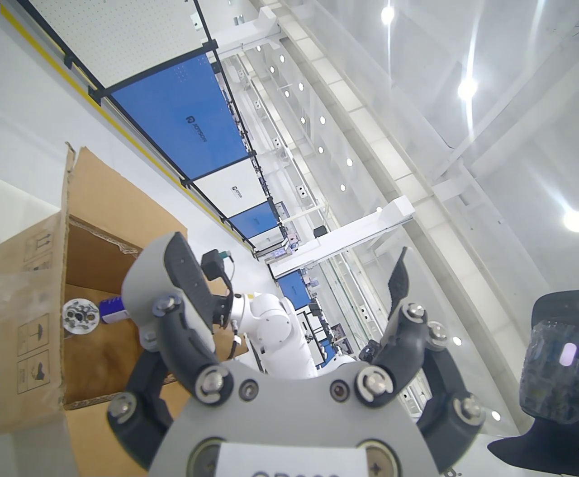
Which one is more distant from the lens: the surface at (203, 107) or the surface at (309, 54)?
The surface at (309, 54)

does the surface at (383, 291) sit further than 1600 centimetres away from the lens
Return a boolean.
False

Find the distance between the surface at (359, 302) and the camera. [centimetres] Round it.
710 centimetres

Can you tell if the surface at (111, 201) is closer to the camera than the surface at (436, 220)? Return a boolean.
True

